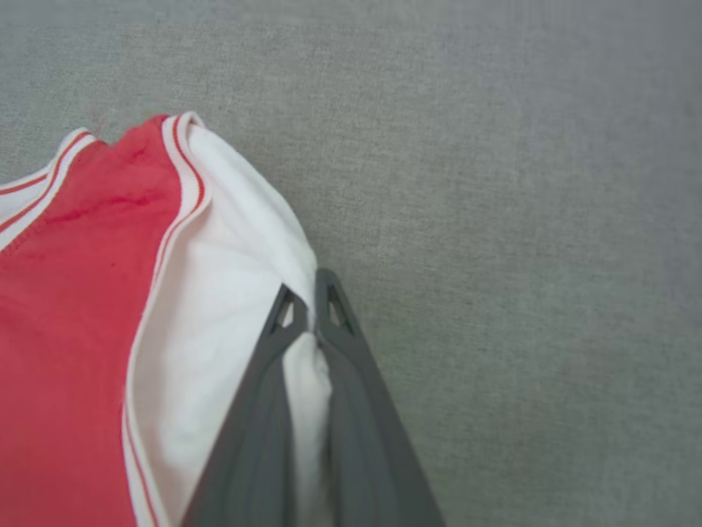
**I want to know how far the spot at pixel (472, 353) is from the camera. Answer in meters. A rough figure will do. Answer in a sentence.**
Along the camera's viewing axis, the spot at pixel (472, 353) is 0.17 m out.

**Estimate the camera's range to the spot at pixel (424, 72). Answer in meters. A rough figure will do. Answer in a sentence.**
The distance between the lens and the spot at pixel (424, 72) is 0.20 m.

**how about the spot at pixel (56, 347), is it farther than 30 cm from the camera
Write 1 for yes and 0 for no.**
0

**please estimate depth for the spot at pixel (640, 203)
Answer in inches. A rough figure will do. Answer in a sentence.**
The spot at pixel (640, 203) lies at roughly 8 in from the camera.

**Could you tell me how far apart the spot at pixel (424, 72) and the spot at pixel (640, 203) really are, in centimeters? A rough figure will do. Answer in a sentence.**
The Euclidean distance from the spot at pixel (424, 72) to the spot at pixel (640, 203) measures 13 cm.

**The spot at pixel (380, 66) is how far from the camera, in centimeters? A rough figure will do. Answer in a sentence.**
From the viewpoint of this photo, the spot at pixel (380, 66) is 20 cm away.

